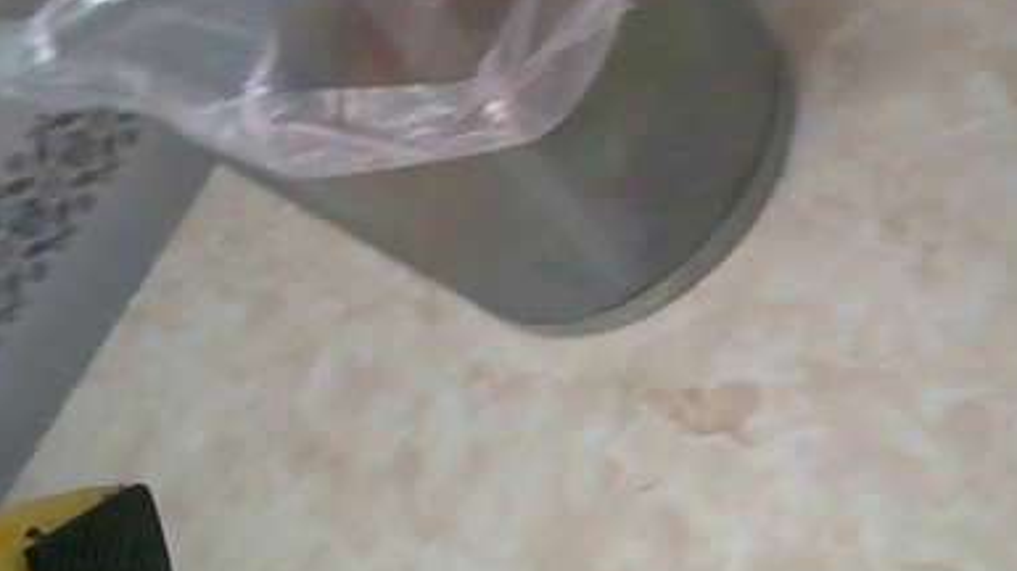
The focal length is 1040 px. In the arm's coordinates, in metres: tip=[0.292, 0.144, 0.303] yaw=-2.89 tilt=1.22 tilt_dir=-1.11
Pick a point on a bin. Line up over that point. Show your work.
Bin: at (619, 138)
Spot straight below the gripper: below the picture
Error right in the picture ~ -0.127 m
Error up in the picture ~ 0.243 m
Picture right, in the arm's axes = (cos(yaw), sin(yaw)) = (cos(-2.89), sin(-2.89)) = (-0.969, -0.249)
Picture up, in the arm's axes = (-sin(yaw), cos(yaw)) = (0.249, -0.969)
Move = error right * picture right + error up * picture up = -0.127 * (-0.969, -0.249) + 0.243 * (0.249, -0.969) = (0.184, -0.204) m
Goal = tip + move = (0.292, 0.144) + (0.184, -0.204) = (0.476, -0.060) m
Distance to move = sqrt(0.184**2 + (-0.204)**2) = 0.275 m
Already lined up (within 0.02 m)? 0.275 >= 0.02, so no
